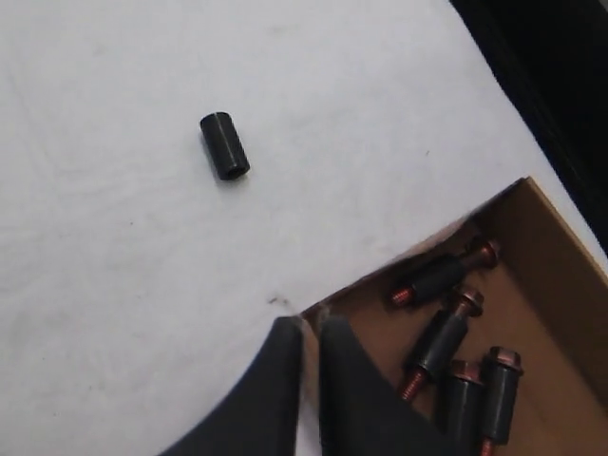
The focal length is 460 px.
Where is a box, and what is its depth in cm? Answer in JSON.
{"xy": [560, 247], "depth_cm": 22.7}
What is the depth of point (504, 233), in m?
0.250
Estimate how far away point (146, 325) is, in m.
0.204
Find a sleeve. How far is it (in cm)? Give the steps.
Position in the image: (225, 144)
Edge pixels: (211, 113), (236, 179)
Apparent span = sqrt((236 - 211)**2 + (179 - 113)**2) = 71 px
Real span ~ 3.4 cm
Distance = focal length * real span / apparent span = 460 * 3.4 / 71 = 22.0 cm
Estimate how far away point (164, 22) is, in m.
0.253
